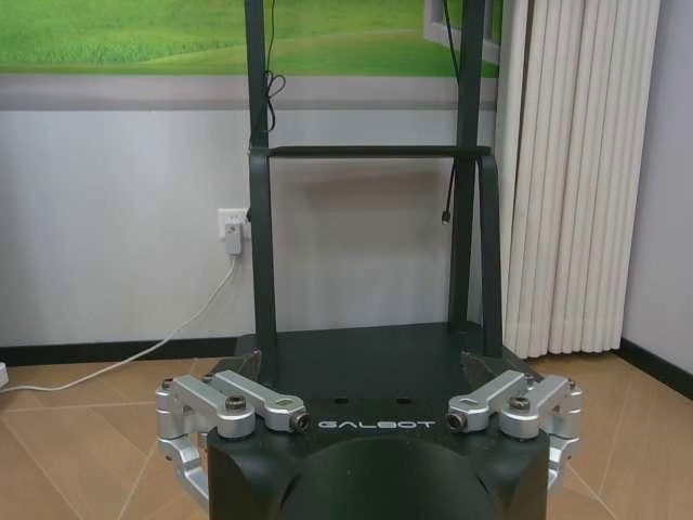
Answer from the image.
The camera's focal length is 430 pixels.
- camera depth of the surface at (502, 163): 42.8 inches
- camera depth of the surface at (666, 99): 41.5 inches
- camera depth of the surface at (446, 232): 49.2 inches
